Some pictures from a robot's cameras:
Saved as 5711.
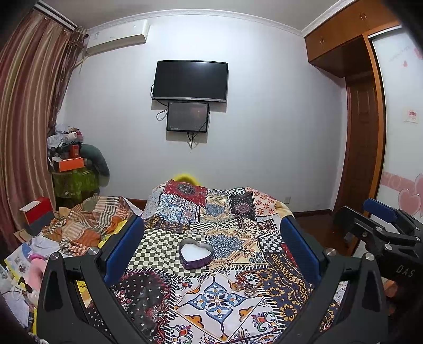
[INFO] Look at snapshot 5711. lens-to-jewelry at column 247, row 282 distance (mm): 308
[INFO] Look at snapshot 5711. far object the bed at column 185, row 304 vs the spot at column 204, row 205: spot at column 204, row 205
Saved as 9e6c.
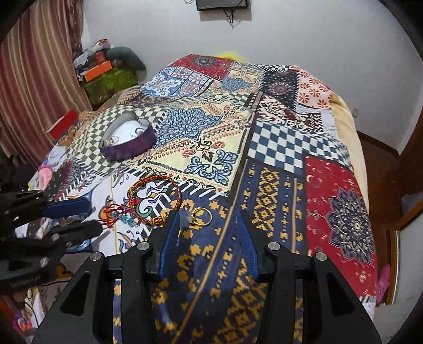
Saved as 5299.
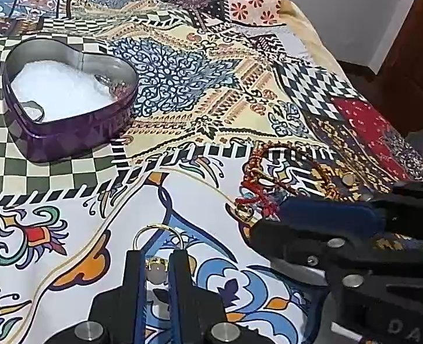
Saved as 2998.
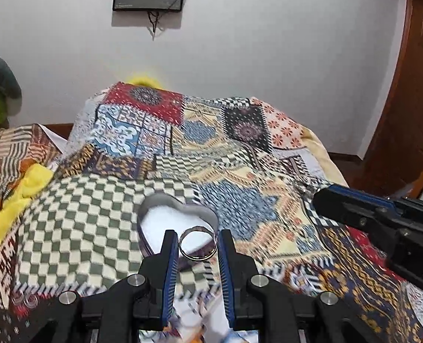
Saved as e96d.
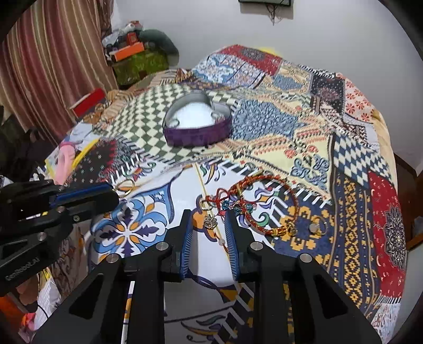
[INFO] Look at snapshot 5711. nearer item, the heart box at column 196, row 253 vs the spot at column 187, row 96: heart box at column 196, row 253
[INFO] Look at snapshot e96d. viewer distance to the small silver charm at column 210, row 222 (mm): 129
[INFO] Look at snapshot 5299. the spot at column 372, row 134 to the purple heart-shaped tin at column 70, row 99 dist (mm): 327
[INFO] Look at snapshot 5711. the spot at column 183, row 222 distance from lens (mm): 677
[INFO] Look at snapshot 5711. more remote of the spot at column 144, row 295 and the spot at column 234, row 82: spot at column 234, row 82
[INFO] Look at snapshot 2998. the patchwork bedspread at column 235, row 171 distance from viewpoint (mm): 431
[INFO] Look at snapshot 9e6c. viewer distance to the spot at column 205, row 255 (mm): 122
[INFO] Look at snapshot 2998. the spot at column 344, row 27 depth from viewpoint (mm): 1274
